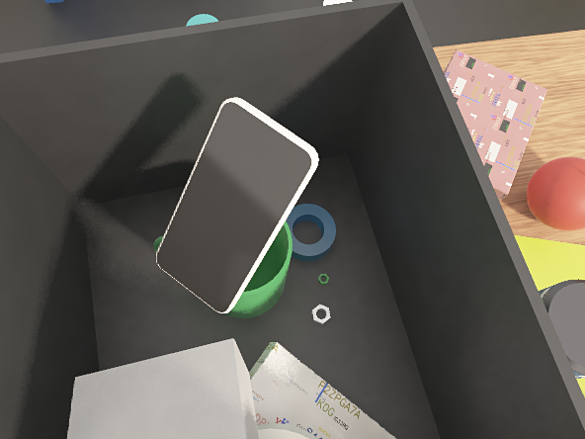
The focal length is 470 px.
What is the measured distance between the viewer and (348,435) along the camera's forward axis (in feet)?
1.249

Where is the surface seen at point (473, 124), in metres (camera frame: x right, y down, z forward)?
(0.170, -0.090, 0.446)

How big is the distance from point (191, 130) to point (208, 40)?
107 mm

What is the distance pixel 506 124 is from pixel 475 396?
252 millimetres

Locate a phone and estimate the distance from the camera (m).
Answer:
[234,203], 0.313 m

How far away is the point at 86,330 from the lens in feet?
1.371

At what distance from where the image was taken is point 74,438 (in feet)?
0.844

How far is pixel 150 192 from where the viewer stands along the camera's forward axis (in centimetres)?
49.4

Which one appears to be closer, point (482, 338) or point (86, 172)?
point (482, 338)

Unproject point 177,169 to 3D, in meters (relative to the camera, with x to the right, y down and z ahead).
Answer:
(-0.113, -0.049, 0.463)

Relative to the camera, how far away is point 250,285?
0.464 meters

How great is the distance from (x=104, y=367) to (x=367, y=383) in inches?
9.51

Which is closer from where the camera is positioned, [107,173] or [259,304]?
[259,304]

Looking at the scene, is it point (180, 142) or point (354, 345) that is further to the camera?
point (354, 345)

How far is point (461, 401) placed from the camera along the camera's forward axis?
367 mm

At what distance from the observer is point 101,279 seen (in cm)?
46.0

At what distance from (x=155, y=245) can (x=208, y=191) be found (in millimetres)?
105

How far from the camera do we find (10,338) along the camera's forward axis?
0.280 m
